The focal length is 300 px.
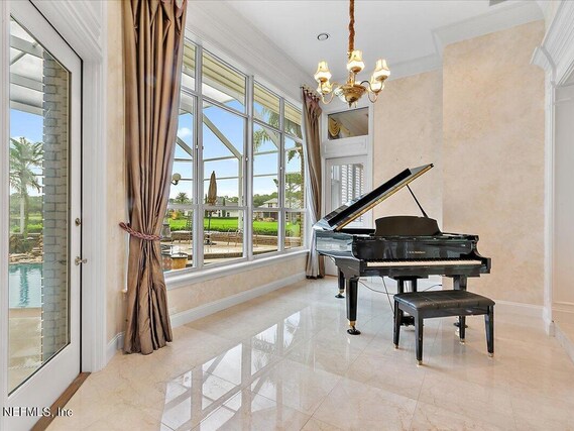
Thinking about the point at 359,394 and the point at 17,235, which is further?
the point at 359,394

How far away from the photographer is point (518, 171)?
138 inches

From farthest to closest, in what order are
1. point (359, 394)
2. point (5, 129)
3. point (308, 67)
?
1. point (308, 67)
2. point (359, 394)
3. point (5, 129)

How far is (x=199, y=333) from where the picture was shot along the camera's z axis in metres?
2.90

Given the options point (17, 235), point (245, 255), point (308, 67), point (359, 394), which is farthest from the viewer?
point (308, 67)

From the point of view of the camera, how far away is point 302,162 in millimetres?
5623

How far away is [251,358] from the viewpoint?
241cm

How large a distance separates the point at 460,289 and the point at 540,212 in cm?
148

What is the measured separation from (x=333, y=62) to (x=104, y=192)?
13.6 ft

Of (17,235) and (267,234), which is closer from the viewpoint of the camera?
(17,235)

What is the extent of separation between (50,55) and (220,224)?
2.41 meters

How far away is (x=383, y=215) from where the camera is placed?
498 centimetres

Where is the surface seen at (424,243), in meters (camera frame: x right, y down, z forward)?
(1.29, 0.27, 2.80)

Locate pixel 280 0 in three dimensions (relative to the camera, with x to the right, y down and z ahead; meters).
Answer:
(-0.07, -2.49, 3.45)

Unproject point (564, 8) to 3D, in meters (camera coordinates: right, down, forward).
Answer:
(2.31, -1.73, 2.50)

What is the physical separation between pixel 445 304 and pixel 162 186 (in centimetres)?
255

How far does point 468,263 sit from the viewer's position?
273 centimetres

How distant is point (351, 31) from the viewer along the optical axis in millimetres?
3033

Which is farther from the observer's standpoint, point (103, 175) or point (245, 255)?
point (245, 255)

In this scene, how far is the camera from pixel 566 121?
2.95 meters

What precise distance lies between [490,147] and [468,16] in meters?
1.62

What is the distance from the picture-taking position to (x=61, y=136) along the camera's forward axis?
194cm

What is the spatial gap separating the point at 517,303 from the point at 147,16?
190 inches
